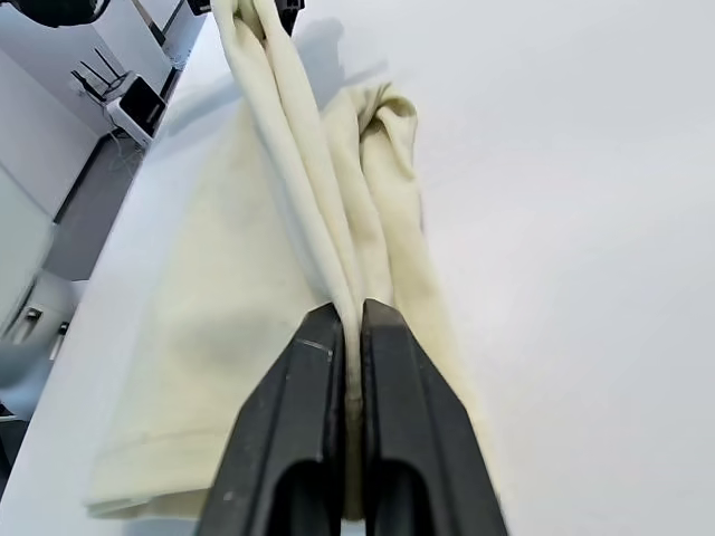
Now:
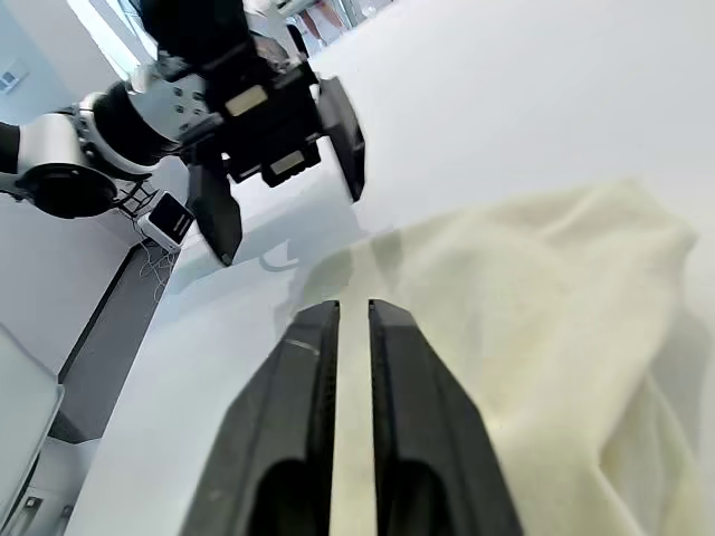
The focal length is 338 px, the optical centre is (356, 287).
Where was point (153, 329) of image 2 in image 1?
[136, 190]
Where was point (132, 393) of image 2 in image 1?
[119, 240]
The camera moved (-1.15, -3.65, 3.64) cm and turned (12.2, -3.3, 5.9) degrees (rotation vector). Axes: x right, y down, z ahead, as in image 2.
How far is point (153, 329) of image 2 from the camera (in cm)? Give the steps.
Match in image 1: (136, 190)
Lens distortion: small
Corrected for the turn = (136, 190) rotated by (-12.2, 3.3, -5.9) degrees = (164, 287)
Disparity in y = 287 - 329 = -42 px
Pixels from centre = 287 - 287 = 0 px
Depth = (focal length · move down - pixels from centre · move ahead) / disparity = (338 · (-3.65) - 0 · 3.64) / (-42) = (-1233.7 - 0) / (-42) = -1233.7 / (-42) = 29.4 cm
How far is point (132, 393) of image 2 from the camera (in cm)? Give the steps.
Match in image 1: (119, 240)
Lens distortion: small
Corrected for the turn = (119, 240) rotated by (-12.2, 3.3, -5.9) degrees = (147, 335)
Disparity in y = 335 - 393 = -58 px
Pixels from centre = 335 - 287 = 48 px
Depth = (focal length · move down - pixels from centre · move ahead) / disparity = (338 · (-3.65) - 48 · 3.64) / (-58) = (-1233.7 - 174.72) / (-58) = -1408.42 / (-58) = 24.3 cm
